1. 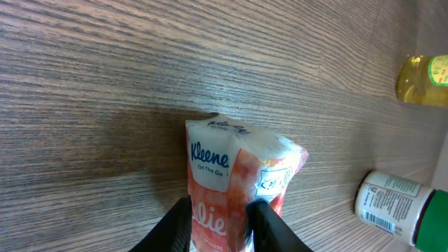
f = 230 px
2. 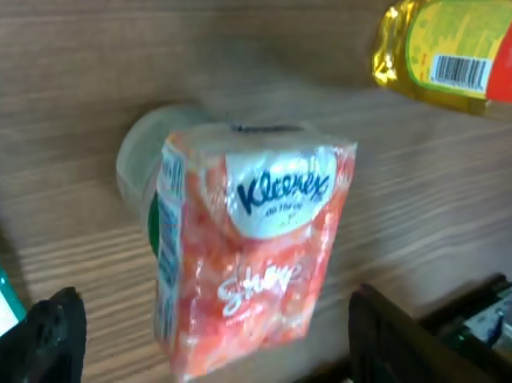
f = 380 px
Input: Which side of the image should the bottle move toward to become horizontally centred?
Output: left
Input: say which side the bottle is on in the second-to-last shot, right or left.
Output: right
